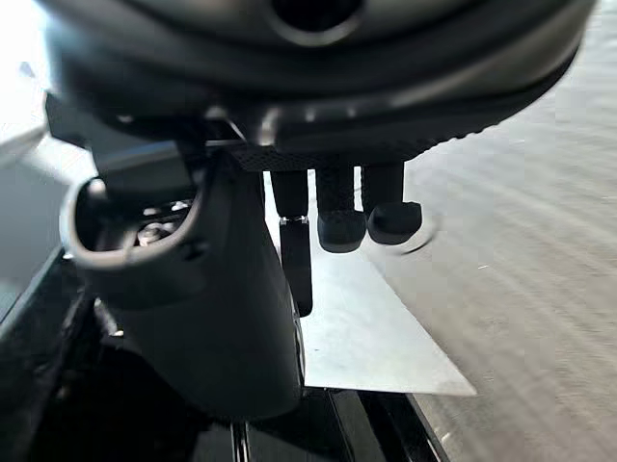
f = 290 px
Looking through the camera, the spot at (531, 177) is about 638 millimeters away.
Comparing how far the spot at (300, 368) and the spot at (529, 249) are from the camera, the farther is the spot at (529, 249).
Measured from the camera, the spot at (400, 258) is 781 millimeters away.
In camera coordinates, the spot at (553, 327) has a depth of 494 millimeters.
